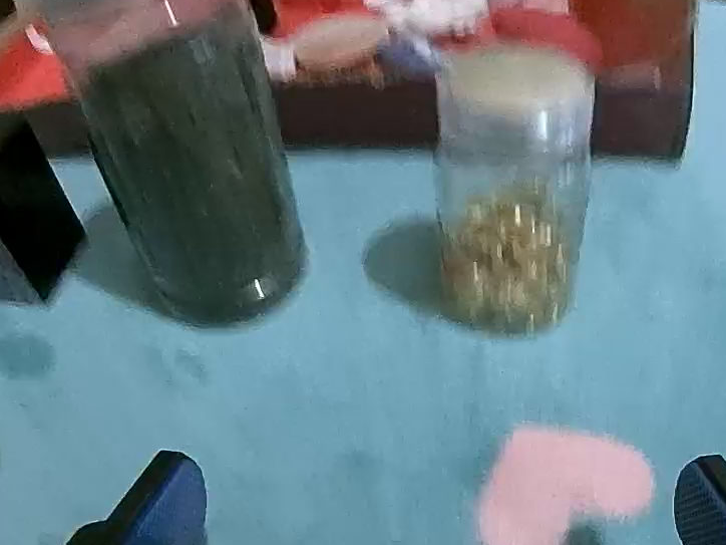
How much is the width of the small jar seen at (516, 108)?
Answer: 4.0 centimetres
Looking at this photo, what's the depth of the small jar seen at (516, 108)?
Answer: 13.7 centimetres
